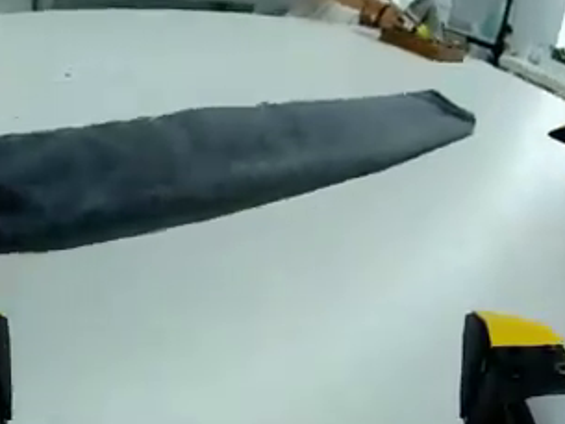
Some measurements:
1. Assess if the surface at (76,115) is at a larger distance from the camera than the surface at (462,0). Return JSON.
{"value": false}
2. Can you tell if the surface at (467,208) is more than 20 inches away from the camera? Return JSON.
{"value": false}
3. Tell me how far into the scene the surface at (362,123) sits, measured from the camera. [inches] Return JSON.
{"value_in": 18.0}
